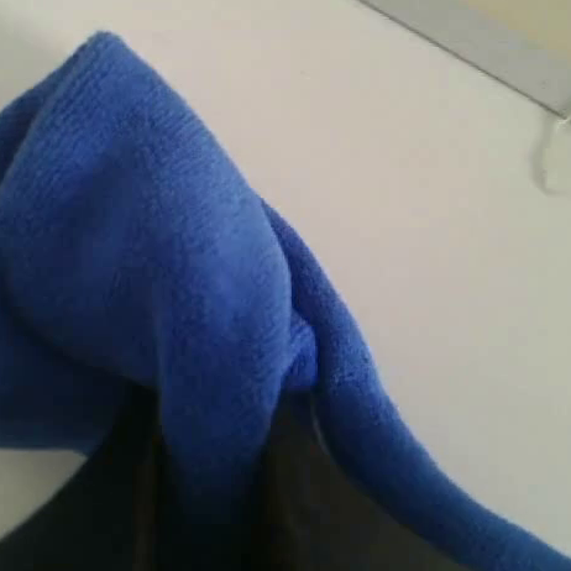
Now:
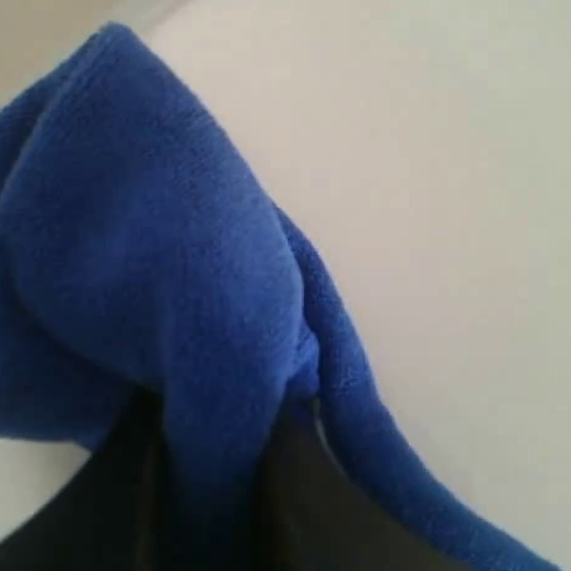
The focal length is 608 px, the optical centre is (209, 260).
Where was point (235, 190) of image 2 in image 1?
moved
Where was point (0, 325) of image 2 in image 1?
moved
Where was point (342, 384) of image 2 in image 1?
moved
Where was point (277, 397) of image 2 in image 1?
on the gripper
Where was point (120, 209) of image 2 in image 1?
moved
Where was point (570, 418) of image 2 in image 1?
out of view
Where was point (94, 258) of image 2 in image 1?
moved
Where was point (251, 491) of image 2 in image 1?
on the gripper
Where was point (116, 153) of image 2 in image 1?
moved
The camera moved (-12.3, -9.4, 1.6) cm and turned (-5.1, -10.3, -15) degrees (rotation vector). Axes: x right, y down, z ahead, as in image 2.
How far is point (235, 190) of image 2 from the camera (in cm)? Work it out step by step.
Match in image 1: it moved, so can't triangulate
Estimated depth ≈ 10.4 cm
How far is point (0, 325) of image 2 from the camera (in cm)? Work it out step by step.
Match in image 1: it moved, so can't triangulate
Estimated depth ≈ 11.1 cm
